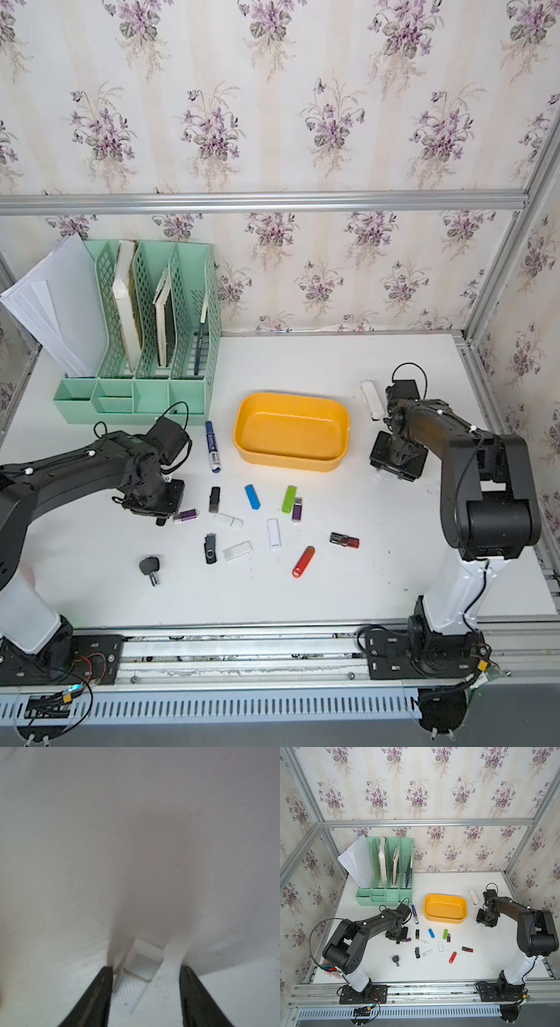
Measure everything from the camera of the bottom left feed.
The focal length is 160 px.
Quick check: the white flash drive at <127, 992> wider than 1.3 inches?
No.
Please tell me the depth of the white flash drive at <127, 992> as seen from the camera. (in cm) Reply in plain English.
The estimated depth of the white flash drive at <127, 992> from the camera is 9.3 centimeters.
